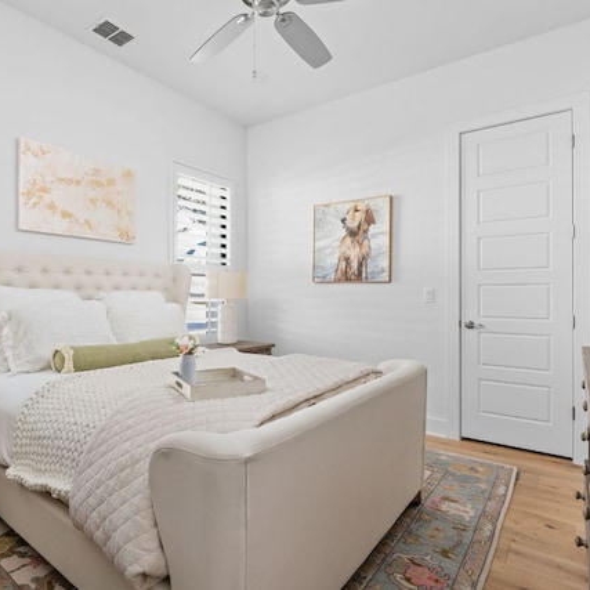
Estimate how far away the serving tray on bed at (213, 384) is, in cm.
174.3
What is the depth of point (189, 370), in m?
1.828
